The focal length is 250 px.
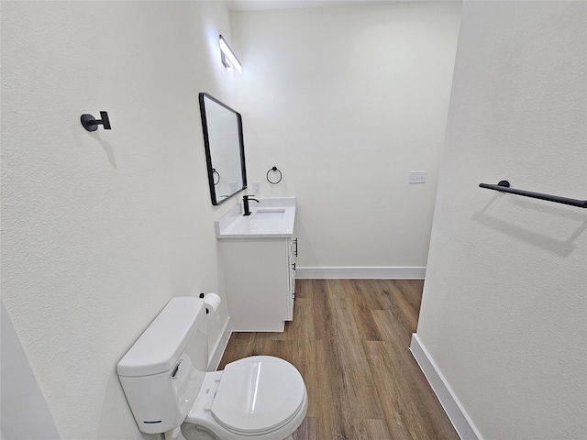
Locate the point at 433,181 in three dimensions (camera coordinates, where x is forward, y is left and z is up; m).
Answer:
(2.46, -1.39, 0.38)

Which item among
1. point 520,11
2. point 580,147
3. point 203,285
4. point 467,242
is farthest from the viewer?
point 203,285

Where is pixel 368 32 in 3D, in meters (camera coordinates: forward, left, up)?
(2.16, -0.65, 1.64)

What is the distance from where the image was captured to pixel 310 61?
2.24 m

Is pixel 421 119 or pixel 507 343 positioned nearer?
pixel 507 343

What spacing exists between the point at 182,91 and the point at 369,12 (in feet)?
6.13

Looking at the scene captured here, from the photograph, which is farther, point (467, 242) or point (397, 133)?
point (397, 133)

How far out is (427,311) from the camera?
1.58 metres

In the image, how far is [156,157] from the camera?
3.33 ft

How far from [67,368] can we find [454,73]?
191cm

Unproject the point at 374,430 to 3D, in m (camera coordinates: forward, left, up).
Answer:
(1.30, -0.43, -1.11)

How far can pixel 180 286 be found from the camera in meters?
1.19

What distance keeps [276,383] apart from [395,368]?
0.99 meters

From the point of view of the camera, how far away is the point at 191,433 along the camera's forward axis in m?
1.05

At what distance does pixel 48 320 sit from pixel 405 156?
262 centimetres

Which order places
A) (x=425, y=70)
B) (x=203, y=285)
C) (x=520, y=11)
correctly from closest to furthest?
(x=520, y=11) < (x=203, y=285) < (x=425, y=70)

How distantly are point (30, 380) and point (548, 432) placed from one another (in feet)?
4.85

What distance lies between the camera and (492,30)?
102 cm

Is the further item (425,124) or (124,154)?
(425,124)

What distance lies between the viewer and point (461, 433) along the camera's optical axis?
4.08 feet

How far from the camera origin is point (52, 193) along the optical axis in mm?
577

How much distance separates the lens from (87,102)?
26.9 inches

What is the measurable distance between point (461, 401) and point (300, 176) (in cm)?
201
